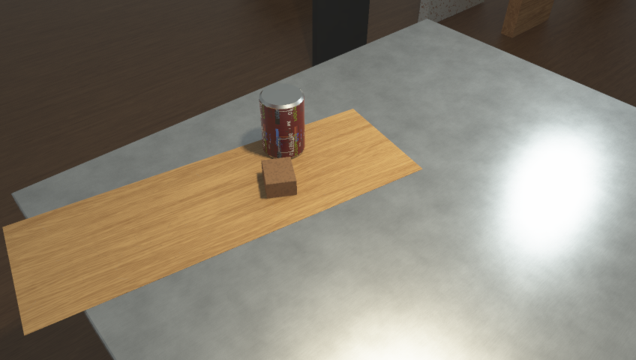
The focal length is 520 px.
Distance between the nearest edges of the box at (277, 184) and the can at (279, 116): 2.8cm
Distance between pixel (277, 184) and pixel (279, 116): 11.2cm
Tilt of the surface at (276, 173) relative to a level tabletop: 0°
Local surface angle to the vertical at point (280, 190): 0°
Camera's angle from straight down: 49°
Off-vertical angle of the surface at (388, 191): 90°
